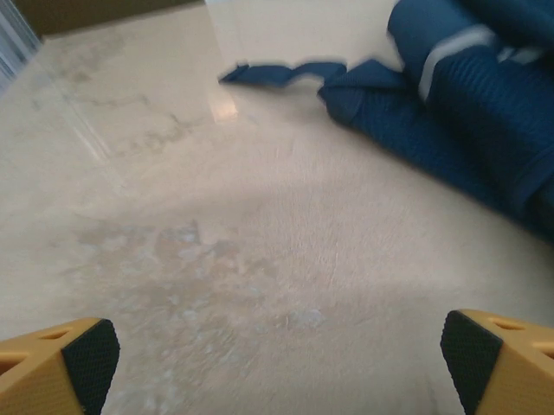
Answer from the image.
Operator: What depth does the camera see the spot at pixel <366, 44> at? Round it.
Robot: Somewhere near 0.28 m.
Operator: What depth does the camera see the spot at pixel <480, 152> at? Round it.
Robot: Somewhere near 0.15 m.
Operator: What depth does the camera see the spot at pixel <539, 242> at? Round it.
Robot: Somewhere near 0.15 m.
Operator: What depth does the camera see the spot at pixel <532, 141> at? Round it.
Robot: Somewhere near 0.13 m.
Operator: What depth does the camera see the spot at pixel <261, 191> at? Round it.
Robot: Somewhere near 0.19 m.
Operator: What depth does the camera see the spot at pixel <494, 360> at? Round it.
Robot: Somewhere near 0.07 m.
